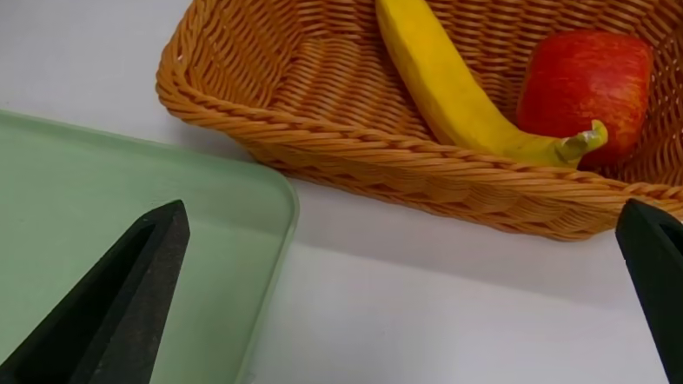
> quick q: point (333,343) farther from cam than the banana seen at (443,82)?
No
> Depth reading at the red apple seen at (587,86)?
11.8 in
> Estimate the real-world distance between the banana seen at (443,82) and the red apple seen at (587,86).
3.4 in
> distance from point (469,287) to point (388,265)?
1.9 in
